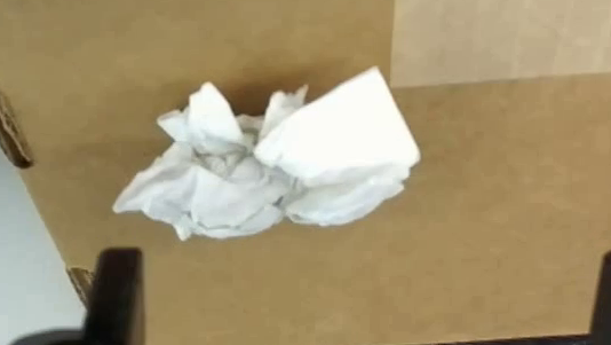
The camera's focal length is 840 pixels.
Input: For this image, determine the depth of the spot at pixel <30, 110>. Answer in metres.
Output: 0.241 m.
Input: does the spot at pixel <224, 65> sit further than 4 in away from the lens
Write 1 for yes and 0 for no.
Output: 1
